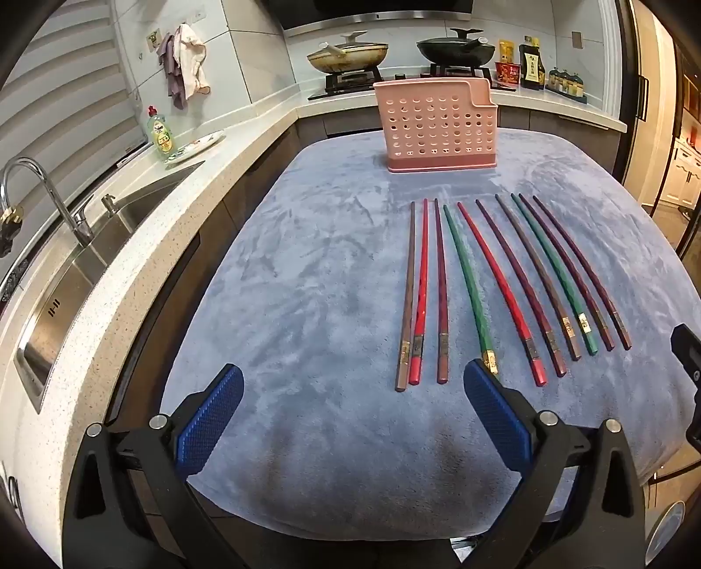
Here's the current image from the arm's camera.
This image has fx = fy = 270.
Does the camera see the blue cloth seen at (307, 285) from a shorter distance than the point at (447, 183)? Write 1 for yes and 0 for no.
1
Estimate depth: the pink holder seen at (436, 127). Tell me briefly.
Close to 33.3 centimeters.
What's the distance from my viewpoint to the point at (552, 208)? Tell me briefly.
Maybe 27.2 centimeters.
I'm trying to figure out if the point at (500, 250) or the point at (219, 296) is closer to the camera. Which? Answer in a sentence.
It's the point at (500, 250).
